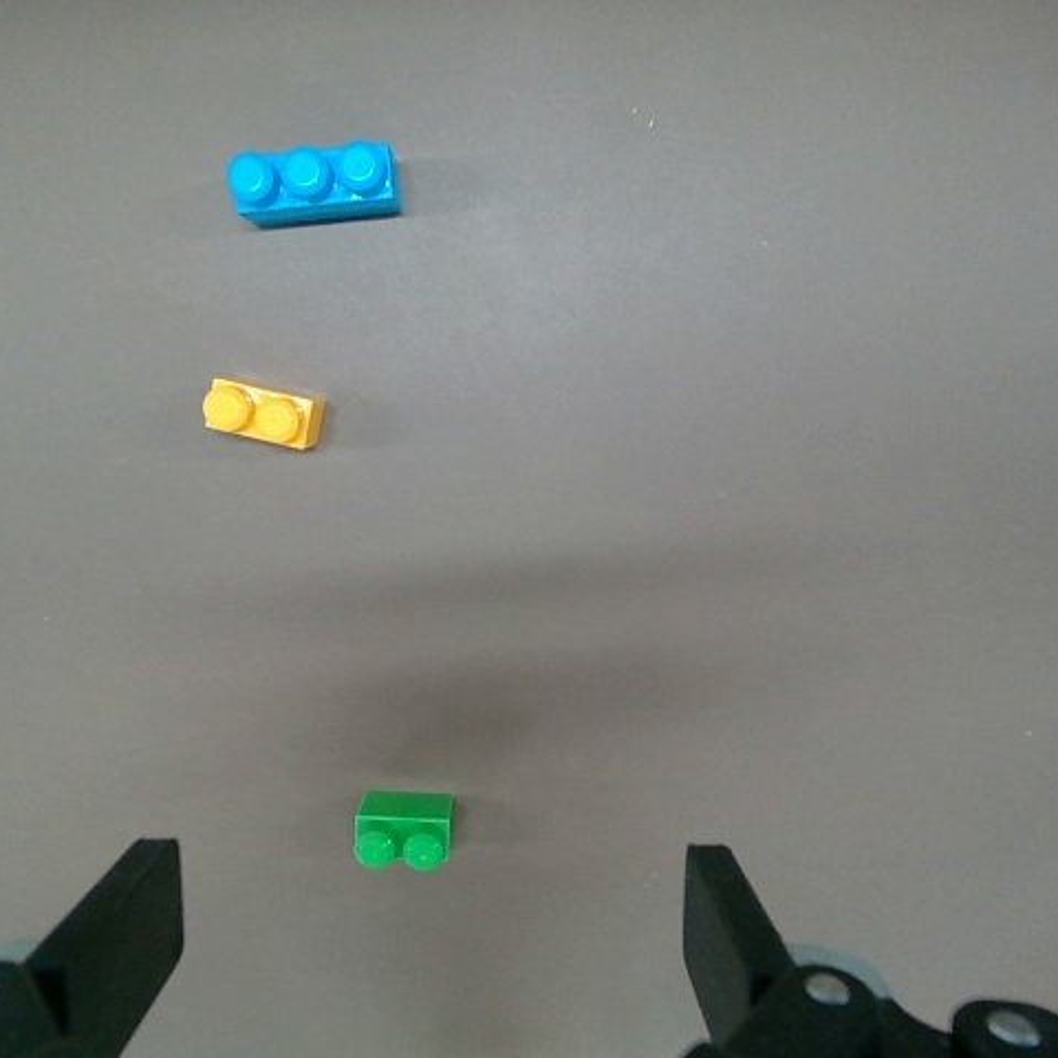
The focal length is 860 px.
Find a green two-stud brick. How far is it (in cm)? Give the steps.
Position in the image: (406, 832)
Endpoints: (353, 828), (450, 833)
Size in pixels = sqrt((450 - 353)^2 + (833 - 828)^2) = 97 px
Actual size: about 6.4 cm
Distance = focal length * actual size / size in pixels = 860 * 6.4 / 97 = 56.7 cm
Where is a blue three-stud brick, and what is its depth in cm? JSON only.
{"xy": [311, 184], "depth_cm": 48.5}
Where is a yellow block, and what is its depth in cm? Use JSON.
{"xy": [265, 413], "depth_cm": 51.1}
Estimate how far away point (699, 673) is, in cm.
57.9
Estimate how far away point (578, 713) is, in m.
0.586
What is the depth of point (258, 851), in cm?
60.8
